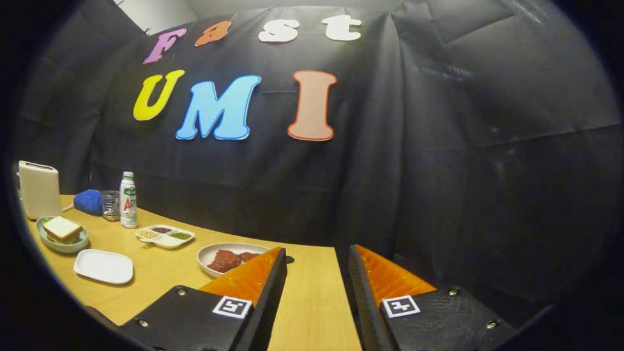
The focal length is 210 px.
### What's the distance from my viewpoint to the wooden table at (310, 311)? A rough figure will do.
Roughly 26 cm.

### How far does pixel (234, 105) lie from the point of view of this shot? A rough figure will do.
70 cm.

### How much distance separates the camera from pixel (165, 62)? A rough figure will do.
I'd say 78 cm.

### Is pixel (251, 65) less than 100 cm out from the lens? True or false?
true

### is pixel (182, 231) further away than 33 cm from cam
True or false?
true

